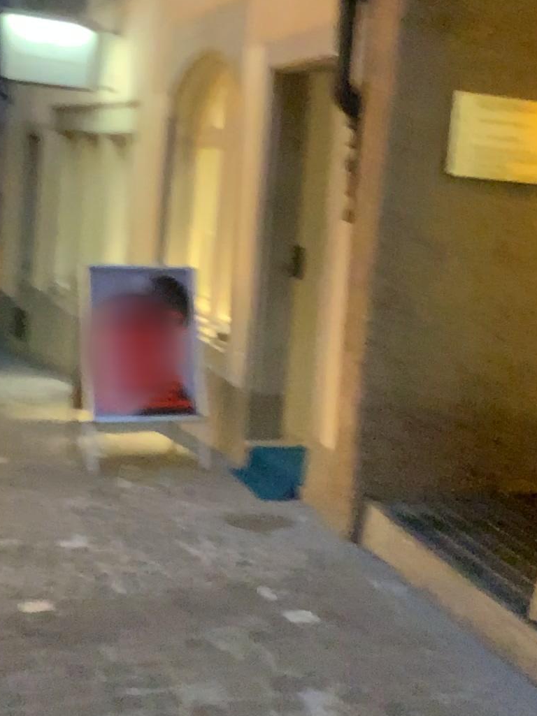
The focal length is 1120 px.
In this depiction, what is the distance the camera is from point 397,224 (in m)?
4.42

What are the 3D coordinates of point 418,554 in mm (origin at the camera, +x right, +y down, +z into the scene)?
(568, 744, 4309)

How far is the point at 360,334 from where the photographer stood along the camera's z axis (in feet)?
14.5

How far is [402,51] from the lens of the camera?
4.33m

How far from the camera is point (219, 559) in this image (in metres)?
4.30

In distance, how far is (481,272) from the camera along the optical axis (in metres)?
4.64

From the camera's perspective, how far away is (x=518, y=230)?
4.68 m

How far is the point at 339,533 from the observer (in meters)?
4.69

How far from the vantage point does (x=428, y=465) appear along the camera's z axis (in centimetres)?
471

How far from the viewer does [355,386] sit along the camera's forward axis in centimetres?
448

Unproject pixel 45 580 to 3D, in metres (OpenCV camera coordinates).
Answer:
(-0.78, 0.78, 3.98)
